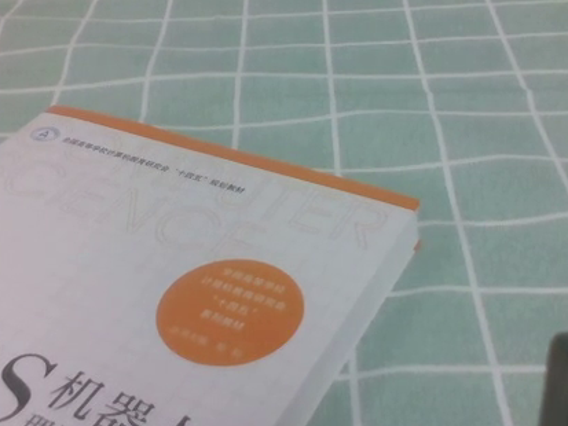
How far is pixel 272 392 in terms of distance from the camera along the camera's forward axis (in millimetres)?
265

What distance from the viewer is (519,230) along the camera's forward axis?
34.3 centimetres

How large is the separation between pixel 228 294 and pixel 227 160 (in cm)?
8.6

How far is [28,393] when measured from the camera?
0.268 metres

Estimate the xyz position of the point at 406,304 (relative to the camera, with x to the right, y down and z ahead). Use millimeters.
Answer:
(46, 35, 313)

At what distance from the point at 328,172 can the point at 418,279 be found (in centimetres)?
7.9

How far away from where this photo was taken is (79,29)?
1.668 feet

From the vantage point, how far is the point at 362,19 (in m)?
0.499

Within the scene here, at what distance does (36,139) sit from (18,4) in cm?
18.9

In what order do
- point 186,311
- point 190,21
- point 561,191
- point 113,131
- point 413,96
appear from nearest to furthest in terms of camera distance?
1. point 186,311
2. point 561,191
3. point 113,131
4. point 413,96
5. point 190,21

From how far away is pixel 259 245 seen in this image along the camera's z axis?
12.60 inches

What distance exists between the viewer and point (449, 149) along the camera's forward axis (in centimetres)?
39.0

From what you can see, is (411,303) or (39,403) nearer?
(39,403)

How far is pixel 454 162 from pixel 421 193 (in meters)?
0.028

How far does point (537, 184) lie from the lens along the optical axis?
14.39 inches

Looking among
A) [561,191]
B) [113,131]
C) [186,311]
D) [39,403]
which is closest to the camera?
[39,403]

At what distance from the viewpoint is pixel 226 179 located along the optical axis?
0.355 metres

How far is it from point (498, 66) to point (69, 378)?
0.940ft

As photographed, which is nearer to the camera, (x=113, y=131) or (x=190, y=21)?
(x=113, y=131)

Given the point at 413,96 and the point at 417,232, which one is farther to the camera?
the point at 413,96

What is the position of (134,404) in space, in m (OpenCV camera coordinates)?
(-0.048, 0.061, 0.263)

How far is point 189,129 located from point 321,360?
17.6 centimetres

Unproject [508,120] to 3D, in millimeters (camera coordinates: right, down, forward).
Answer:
(109, -45, 407)
